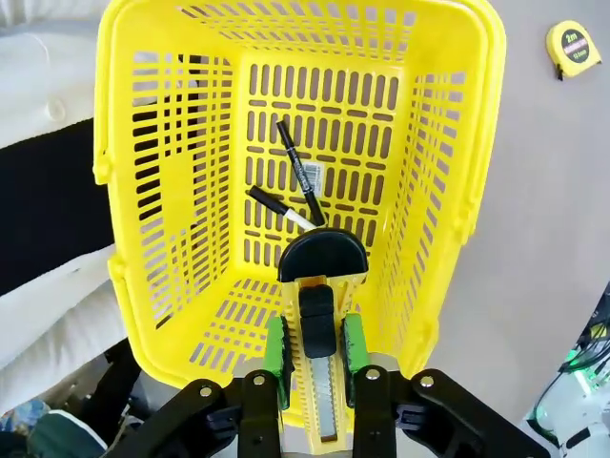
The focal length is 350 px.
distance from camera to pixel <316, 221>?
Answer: Its depth is about 0.399 meters.
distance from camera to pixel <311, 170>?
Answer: Its depth is about 0.383 meters.
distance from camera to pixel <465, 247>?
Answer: Its depth is about 0.384 meters.
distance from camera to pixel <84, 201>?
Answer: Its depth is about 0.329 meters.
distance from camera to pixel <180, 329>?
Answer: Its depth is about 0.343 meters.
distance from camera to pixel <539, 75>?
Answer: Its depth is about 0.285 meters.
